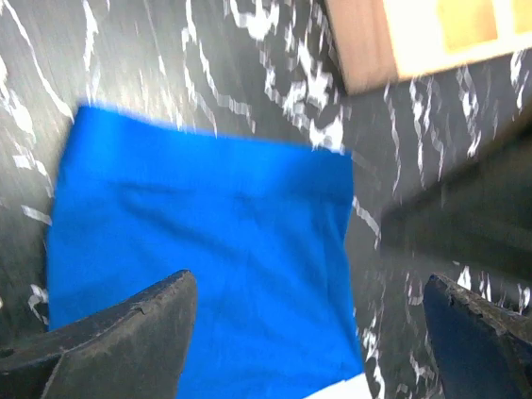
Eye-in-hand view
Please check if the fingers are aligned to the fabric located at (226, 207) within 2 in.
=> no
